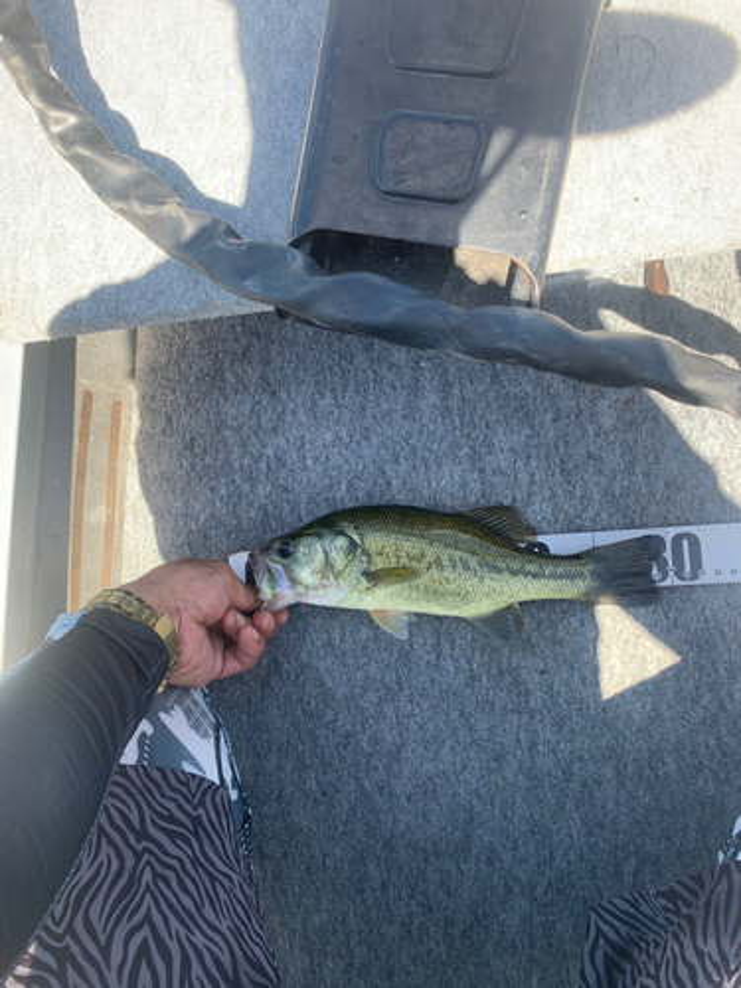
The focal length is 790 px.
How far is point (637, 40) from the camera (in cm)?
53.5
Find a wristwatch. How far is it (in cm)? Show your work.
Position in the image: (143, 617)
Edge pixels: (101, 591), (178, 657)
Span in the image = sqrt((178 - 101)^2 + (657 - 591)^2) = 101 px
Actual span ≈ 6.5 cm
Distance = focal length * actual span / span in the image = 790 * 6.5 / 101 = 50.8 cm
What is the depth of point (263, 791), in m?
0.68
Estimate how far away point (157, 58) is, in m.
0.59
